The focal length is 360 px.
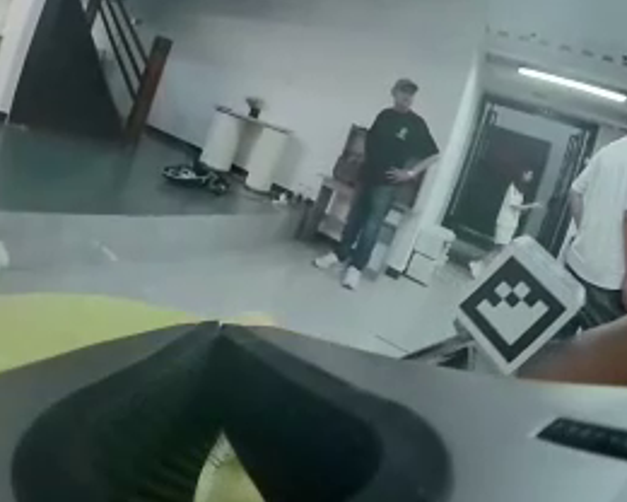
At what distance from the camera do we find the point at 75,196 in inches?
69.68

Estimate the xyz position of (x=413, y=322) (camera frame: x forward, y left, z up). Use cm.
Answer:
(314.2, -81.5, -59.1)

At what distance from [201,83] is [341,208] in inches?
100.63

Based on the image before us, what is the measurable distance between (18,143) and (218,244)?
5.687 ft

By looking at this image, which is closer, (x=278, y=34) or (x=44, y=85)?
(x=44, y=85)

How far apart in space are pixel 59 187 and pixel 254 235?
1724 mm

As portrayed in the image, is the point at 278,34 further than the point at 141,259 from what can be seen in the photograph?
Yes

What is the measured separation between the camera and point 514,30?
3443 millimetres

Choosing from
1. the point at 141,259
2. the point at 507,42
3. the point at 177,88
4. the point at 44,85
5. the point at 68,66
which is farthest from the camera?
the point at 177,88

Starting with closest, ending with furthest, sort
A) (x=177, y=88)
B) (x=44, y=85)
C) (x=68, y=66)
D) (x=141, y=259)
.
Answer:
(x=141, y=259) < (x=44, y=85) < (x=68, y=66) < (x=177, y=88)

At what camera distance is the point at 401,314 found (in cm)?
317.6

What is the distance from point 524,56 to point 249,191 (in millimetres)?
3637

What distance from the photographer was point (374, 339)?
2.614 m

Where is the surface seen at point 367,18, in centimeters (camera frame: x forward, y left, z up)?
(352.6, -71.8, 249.6)

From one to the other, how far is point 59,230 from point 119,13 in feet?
12.901

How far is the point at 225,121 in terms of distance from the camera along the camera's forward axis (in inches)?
155.34

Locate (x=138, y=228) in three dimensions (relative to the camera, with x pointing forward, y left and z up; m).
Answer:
(1.979, 1.006, 0.096)

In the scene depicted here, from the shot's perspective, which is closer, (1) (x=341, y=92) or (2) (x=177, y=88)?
(1) (x=341, y=92)

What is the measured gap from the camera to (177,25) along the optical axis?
14.334ft

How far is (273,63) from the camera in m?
3.988

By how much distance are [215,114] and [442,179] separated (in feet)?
8.683

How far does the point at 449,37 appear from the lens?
10.842ft

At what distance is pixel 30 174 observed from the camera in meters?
1.707
